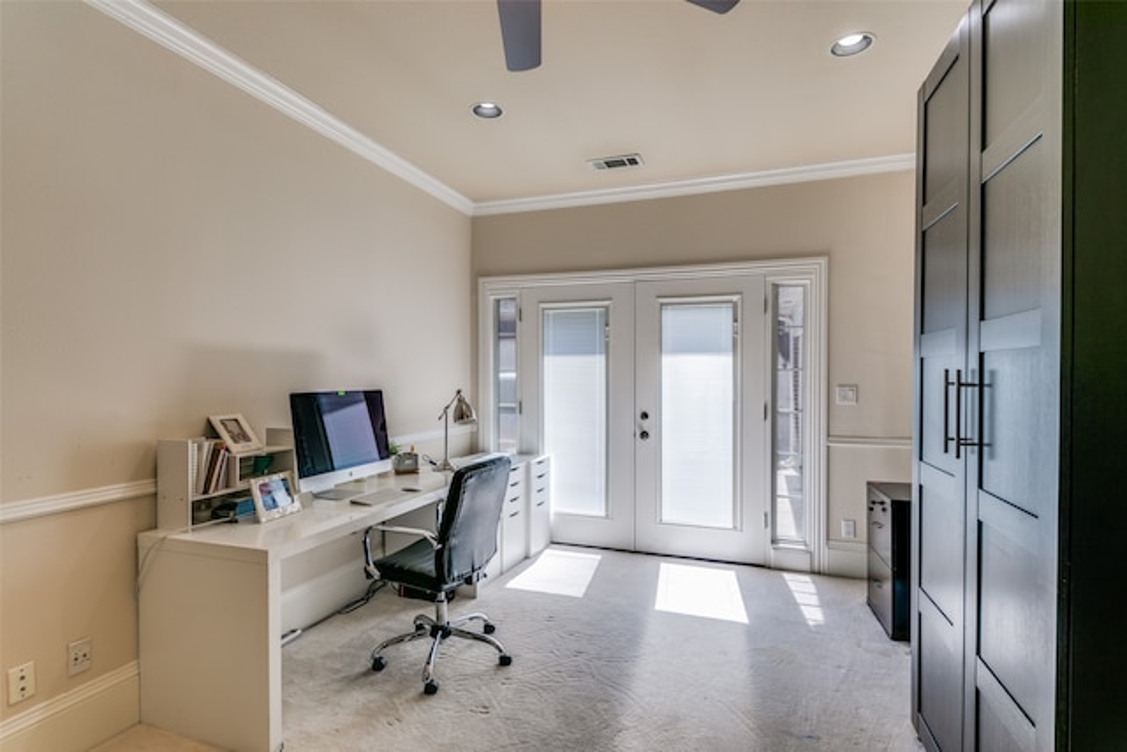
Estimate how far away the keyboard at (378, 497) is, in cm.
272.1
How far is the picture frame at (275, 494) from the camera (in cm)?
235.5
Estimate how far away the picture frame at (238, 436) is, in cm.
236.3
